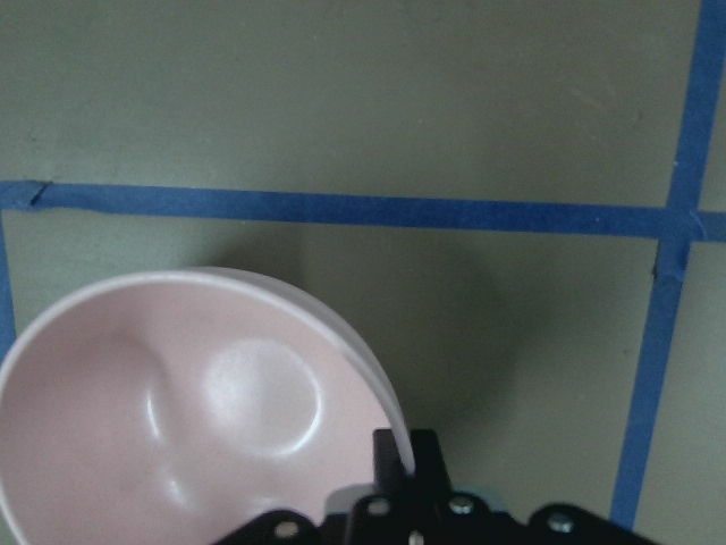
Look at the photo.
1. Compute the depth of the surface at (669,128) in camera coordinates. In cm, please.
The depth is 16.4 centimeters.
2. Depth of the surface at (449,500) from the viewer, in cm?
Around 11.5 centimeters.
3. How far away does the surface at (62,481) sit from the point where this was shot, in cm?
It's about 16.3 centimeters away.
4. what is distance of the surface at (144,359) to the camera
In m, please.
Close to 0.179 meters.
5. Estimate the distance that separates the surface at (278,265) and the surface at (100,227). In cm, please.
~6.4 centimeters
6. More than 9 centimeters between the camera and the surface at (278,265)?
yes
